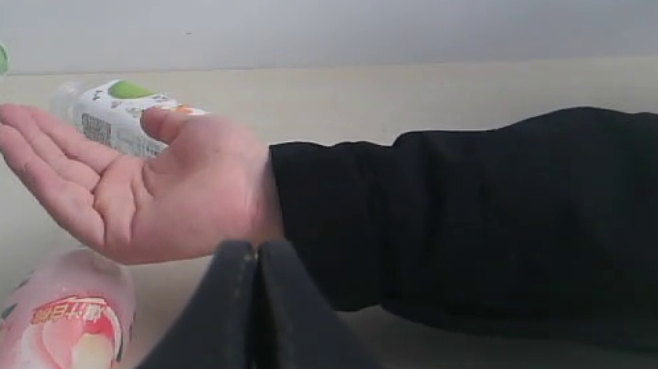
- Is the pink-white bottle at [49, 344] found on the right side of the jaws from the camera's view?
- No
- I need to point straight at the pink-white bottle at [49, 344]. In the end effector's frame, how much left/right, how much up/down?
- Left by 9.1 centimetres / down by 13.5 centimetres.
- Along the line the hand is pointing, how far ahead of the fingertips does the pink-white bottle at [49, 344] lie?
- About 14.4 centimetres.
